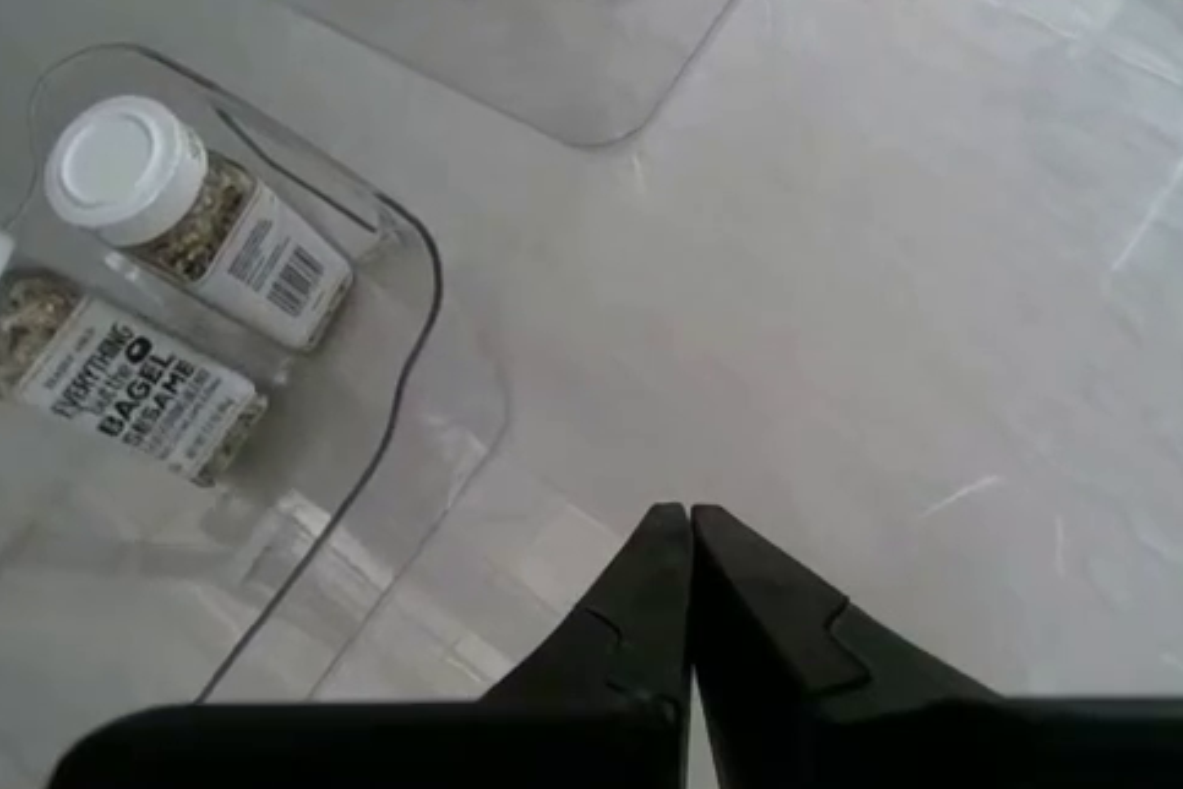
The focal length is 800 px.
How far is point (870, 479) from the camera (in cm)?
28.9
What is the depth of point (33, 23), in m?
0.413
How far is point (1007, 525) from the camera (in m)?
0.277
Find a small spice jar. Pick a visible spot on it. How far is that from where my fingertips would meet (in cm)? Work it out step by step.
Where the fingertips would meet: pixel (696, 537), depth ~ 10.9 cm
Small spice jar: pixel (155, 192), depth ~ 23.3 cm
Forward = object depth - fingertip depth = 23.3 - 10.9 = 12.4 cm
Right of the fingertips ~ -14.8 cm
Down from the fingertips ~ -8.1 cm
Straight-line distance = sqrt(forward**2 + right**2 + down**2) = sqrt(12.4**2 + (-14.8)**2 + (-8.1)**2) = 20.9 cm
